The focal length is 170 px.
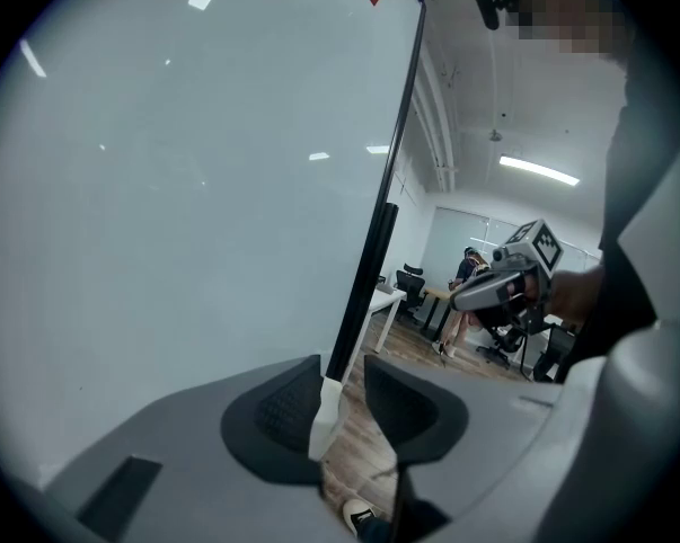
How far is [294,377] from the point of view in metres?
0.079

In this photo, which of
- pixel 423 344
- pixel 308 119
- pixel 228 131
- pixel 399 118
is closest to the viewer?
pixel 228 131

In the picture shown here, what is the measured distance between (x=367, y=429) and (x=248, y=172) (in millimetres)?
1512

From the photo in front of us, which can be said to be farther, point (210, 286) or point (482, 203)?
point (482, 203)

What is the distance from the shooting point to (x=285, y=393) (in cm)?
7.0

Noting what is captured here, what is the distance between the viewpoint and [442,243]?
2.961 metres

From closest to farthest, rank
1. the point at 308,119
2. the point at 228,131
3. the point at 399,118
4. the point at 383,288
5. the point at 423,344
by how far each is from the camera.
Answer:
the point at 228,131 < the point at 308,119 < the point at 399,118 < the point at 383,288 < the point at 423,344

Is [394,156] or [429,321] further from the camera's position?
[429,321]

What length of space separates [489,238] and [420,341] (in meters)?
2.295

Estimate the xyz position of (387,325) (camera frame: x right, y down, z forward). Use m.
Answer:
(0.520, 0.587, 1.789)

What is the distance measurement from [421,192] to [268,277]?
3.443 metres

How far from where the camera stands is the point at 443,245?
9.687 feet

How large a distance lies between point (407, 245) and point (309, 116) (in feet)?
10.326

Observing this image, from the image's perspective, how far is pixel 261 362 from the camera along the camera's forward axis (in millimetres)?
121

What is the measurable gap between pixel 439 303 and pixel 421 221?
159.3cm

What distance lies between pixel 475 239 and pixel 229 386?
12.190ft

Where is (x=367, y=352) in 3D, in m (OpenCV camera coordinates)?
(0.301, 0.893, 1.772)

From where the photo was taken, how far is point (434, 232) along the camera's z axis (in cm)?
301.5

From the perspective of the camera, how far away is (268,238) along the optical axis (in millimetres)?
97

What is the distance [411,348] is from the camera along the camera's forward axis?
204.9 centimetres

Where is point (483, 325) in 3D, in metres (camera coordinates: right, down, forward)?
(0.238, 0.089, 0.229)

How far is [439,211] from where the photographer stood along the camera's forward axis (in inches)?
116.37

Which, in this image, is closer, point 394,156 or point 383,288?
point 394,156
